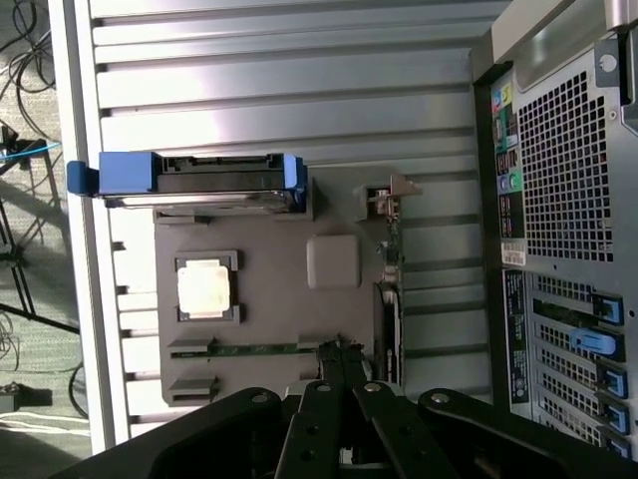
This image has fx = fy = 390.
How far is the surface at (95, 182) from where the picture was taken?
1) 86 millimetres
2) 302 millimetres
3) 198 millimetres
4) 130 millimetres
3
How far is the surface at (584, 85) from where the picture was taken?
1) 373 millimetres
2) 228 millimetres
2
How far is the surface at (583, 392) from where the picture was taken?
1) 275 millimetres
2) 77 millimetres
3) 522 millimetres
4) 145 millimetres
1
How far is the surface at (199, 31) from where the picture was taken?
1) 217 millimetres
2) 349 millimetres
2
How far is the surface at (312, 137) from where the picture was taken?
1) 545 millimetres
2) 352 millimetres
2
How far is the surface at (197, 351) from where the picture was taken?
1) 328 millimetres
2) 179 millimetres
1
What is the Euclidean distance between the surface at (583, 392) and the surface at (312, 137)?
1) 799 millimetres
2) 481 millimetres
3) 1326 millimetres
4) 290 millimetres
4
